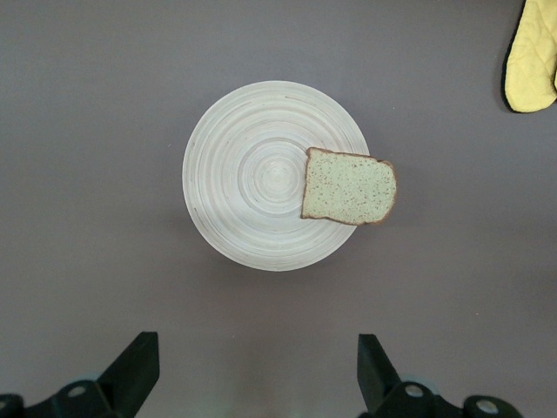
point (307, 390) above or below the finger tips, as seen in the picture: below
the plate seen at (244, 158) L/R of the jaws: left
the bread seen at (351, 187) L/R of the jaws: right
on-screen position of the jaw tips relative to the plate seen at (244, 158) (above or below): below
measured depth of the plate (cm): 55.1
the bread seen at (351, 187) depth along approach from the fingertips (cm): 36.6
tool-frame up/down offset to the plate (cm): 11.6 up
